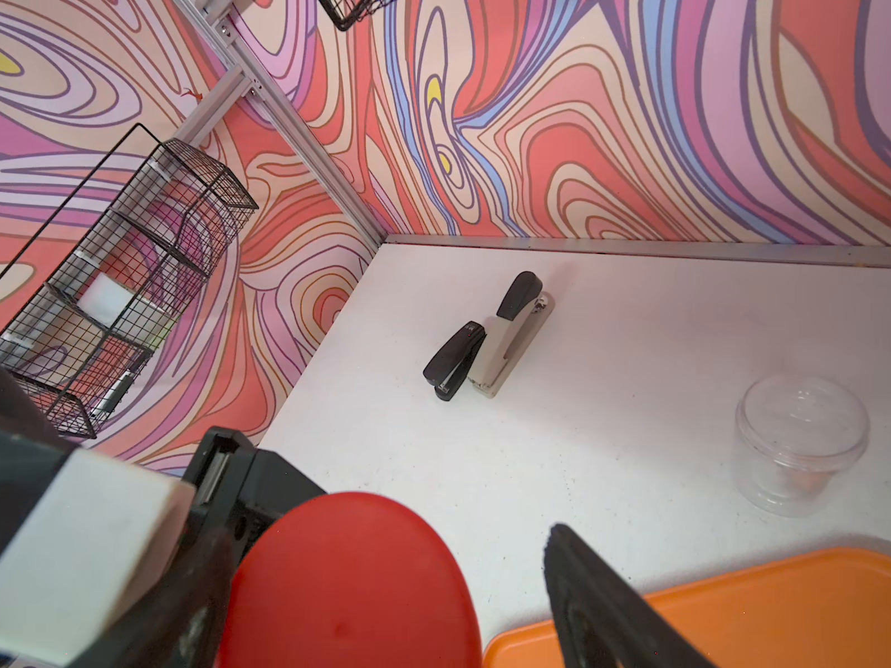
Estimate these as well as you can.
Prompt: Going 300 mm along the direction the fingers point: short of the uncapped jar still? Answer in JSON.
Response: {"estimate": false}

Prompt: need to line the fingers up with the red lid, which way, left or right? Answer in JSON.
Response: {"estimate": "left"}

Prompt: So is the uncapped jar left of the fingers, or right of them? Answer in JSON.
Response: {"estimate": "right"}

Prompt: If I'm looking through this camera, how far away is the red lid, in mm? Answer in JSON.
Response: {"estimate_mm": 93}

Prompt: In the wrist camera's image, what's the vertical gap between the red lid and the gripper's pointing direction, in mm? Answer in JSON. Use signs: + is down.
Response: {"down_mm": 4}

